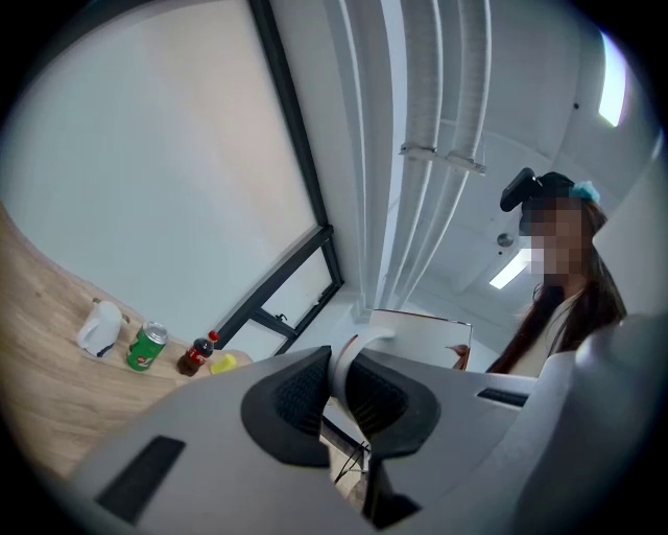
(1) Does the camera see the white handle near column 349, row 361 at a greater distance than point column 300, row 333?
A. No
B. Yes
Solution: A
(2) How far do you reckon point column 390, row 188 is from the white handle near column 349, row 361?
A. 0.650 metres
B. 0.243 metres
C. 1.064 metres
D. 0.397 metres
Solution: C
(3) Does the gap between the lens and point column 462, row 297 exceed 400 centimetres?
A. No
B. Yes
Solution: A
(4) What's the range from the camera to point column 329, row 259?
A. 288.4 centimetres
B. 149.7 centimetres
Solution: B
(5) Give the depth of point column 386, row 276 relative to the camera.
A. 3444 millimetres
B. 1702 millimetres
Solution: B
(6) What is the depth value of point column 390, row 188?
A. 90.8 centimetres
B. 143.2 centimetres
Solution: A
